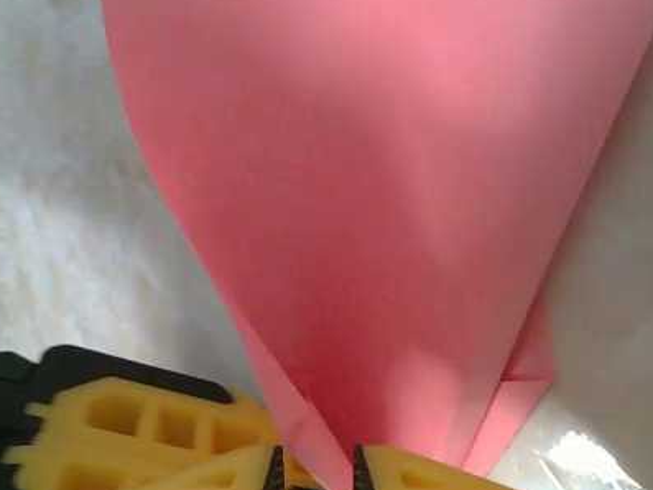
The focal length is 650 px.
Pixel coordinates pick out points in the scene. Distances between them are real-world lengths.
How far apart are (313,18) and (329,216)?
39 millimetres

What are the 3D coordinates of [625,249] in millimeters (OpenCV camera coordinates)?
(42, 1, 91)

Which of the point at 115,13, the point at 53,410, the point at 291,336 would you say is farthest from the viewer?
the point at 115,13

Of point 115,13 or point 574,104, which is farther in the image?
point 115,13

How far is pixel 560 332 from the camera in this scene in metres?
0.100

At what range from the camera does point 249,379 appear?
167mm

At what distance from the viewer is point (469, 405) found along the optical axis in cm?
11.1

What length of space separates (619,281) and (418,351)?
3.8 centimetres

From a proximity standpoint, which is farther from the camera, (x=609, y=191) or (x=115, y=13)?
(x=115, y=13)

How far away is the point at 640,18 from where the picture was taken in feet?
0.276

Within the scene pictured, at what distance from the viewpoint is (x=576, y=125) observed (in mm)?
91

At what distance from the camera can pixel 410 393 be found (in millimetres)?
119

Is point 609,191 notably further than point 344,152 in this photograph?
No

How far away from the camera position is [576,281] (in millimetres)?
97

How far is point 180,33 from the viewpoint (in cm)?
16.3

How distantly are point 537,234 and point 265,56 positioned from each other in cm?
7.2

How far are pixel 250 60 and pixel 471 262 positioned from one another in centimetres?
7.0

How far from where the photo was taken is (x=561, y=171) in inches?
3.69

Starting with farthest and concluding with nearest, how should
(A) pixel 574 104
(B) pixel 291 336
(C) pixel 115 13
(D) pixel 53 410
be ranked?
(C) pixel 115 13 → (B) pixel 291 336 → (D) pixel 53 410 → (A) pixel 574 104

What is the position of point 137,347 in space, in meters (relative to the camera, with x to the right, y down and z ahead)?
(-0.063, 0.034, 0.215)

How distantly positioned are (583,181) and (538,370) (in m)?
0.031

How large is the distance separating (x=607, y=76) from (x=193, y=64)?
0.104 m

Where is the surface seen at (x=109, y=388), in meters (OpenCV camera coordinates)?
(-0.043, 0.029, 0.129)
